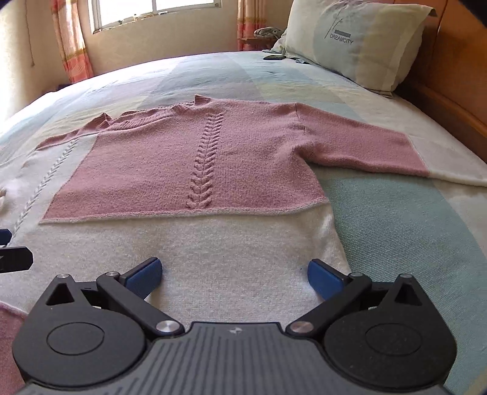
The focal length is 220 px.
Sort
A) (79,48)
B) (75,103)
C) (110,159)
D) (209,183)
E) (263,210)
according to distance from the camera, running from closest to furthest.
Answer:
1. (263,210)
2. (209,183)
3. (110,159)
4. (75,103)
5. (79,48)

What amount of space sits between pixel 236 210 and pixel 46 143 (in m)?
0.421

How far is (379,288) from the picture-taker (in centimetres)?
7.7

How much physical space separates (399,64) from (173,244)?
26.83 inches

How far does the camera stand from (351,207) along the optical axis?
7.13 inches

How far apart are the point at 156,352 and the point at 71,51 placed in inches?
110.31

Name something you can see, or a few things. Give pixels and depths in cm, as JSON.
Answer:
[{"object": "bedspread", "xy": [395, 219], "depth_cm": 16.8}]

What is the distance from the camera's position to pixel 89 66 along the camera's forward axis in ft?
5.696

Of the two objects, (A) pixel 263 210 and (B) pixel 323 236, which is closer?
(B) pixel 323 236

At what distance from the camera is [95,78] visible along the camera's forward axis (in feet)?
3.000

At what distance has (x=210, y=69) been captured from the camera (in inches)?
24.76

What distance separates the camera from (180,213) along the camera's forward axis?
0.178 meters

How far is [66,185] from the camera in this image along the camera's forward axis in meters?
0.216

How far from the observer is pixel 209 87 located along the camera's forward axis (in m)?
0.446

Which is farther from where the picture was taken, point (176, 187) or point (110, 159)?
point (110, 159)

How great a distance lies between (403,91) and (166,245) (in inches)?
30.48

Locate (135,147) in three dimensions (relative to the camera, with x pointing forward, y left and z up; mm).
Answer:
(266, 130, 80)

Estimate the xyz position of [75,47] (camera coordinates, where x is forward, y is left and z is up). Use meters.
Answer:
(1.457, 1.690, 1.694)
